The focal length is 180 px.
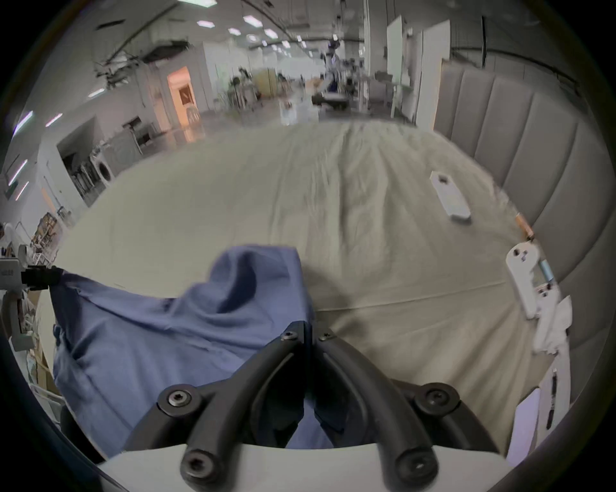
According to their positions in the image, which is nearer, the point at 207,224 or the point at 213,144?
the point at 207,224

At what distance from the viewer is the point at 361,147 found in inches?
17.25

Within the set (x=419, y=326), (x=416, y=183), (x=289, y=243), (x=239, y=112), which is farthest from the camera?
(x=239, y=112)

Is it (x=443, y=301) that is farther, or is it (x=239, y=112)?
(x=239, y=112)

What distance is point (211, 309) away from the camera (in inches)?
6.69

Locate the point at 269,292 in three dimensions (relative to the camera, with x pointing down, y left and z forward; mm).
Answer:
(48, 40, 180)

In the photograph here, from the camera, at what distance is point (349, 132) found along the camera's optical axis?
527 millimetres

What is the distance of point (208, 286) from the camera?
0.183 meters

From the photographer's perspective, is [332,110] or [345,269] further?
[332,110]

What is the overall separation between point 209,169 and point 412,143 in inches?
24.52

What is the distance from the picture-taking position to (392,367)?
0.142 metres

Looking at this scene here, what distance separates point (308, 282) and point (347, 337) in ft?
0.251

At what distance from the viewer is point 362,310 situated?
0.183 meters

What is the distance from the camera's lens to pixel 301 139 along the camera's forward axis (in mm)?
498

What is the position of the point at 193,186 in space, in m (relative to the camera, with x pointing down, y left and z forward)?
(-0.150, 0.286, 0.382)

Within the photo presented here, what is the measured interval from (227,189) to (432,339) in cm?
42.7

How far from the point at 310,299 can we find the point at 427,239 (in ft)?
0.625

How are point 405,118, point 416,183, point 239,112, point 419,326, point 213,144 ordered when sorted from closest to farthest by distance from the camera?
point 419,326
point 416,183
point 213,144
point 405,118
point 239,112

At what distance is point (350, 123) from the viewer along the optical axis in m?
0.608

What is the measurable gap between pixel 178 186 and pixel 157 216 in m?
0.117

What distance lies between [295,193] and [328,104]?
355.1 centimetres

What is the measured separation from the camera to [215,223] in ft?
0.928

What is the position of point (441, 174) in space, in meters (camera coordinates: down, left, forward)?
(-0.173, -0.322, 0.340)
